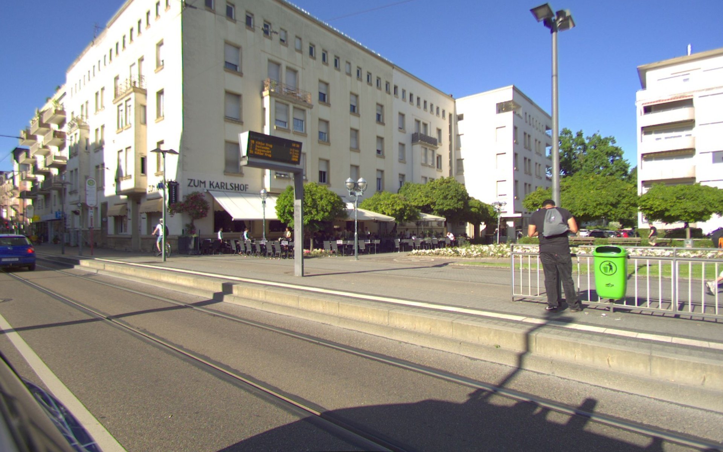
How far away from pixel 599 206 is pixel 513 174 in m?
17.7

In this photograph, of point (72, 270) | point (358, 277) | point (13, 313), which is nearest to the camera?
point (13, 313)

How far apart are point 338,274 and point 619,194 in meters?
27.6

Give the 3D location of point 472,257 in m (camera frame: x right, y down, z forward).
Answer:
(5.59, 1.52, 18.04)

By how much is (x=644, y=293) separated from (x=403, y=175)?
3631cm

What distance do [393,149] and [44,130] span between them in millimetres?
47150

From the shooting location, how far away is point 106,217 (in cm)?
3333

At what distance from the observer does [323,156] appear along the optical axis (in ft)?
104

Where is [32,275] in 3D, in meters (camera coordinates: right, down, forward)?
(-12.07, 1.83, 14.03)

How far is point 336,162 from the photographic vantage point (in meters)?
33.1

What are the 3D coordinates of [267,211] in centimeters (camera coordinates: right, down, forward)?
(-579, -82, 2477)

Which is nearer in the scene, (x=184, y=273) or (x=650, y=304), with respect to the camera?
(x=650, y=304)

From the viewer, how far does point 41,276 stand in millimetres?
13699

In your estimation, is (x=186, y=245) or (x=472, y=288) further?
(x=186, y=245)

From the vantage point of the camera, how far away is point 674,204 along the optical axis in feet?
84.6

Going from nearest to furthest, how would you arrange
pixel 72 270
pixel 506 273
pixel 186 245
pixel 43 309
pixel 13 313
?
pixel 13 313
pixel 43 309
pixel 506 273
pixel 72 270
pixel 186 245

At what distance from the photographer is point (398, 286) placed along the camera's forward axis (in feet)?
27.3

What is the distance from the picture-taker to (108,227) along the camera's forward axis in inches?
1246

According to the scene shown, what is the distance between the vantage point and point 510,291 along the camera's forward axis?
747 cm

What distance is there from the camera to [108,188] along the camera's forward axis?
3173 cm

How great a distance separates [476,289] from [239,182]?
21149mm

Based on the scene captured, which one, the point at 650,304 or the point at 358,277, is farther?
the point at 358,277

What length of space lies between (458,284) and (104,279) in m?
11.2
